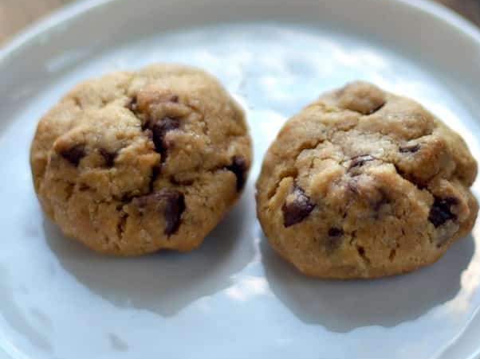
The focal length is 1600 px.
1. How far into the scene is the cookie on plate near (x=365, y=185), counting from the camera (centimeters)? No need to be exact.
45 cm
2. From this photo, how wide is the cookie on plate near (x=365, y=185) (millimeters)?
62 mm
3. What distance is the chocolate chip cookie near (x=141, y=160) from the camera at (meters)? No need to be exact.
0.46 m
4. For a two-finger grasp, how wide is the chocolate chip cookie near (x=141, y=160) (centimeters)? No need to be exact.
6 cm
